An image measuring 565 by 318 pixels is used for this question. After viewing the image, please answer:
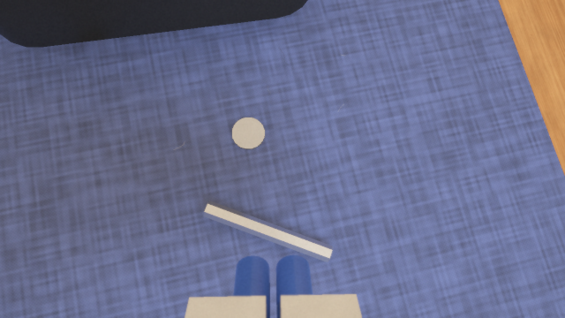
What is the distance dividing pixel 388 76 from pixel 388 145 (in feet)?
0.149

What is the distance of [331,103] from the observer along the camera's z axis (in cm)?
26.5

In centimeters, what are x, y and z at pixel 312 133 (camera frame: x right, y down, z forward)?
(1.8, -1.5, 26.0)

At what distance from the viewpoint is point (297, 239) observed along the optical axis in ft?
0.777

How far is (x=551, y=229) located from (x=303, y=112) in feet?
0.541

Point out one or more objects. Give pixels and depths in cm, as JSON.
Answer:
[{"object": "coin", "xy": [248, 132], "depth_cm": 25.5}]

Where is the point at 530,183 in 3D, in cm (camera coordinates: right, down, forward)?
(15.2, 1.5, 26.1)

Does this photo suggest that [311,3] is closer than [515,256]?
No

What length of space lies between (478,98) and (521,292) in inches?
4.71

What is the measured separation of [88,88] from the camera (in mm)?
258

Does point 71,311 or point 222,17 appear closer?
point 71,311

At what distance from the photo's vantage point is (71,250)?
237 millimetres

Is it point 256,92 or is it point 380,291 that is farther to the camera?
point 256,92

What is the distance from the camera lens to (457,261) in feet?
0.813

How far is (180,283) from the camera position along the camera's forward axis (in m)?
0.236

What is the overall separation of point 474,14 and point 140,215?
0.820ft

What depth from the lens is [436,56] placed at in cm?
27.6

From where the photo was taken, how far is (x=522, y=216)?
25.6 cm
